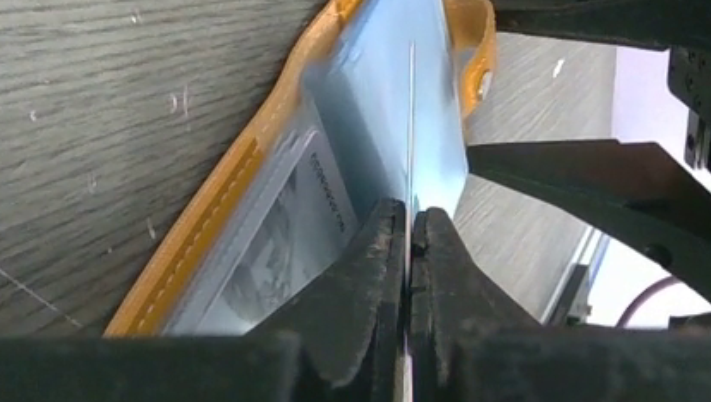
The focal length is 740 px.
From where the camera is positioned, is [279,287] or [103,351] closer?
[103,351]

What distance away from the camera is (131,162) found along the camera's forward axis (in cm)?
12.3

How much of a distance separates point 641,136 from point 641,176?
0.510 metres

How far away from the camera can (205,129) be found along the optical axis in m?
0.139

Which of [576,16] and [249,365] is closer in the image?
[249,365]

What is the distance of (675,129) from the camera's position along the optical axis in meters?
0.700

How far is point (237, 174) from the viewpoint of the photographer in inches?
5.66

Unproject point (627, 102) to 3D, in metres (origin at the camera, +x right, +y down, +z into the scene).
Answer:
(0.268, -0.097, 0.705)

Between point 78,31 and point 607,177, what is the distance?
183mm

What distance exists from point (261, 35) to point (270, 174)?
0.093 ft

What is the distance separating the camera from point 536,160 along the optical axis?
0.259m

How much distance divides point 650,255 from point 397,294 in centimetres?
15.3

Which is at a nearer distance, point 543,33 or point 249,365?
point 249,365

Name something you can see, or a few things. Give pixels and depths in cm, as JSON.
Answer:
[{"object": "thin pale sheet", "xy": [390, 114], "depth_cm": 18.2}]

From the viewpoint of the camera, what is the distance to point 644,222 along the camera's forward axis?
22.2 centimetres

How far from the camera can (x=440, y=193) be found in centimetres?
22.0

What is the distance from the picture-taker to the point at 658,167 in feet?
0.810

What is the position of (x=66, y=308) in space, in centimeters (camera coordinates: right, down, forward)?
(-4.2, 1.6, 11.5)
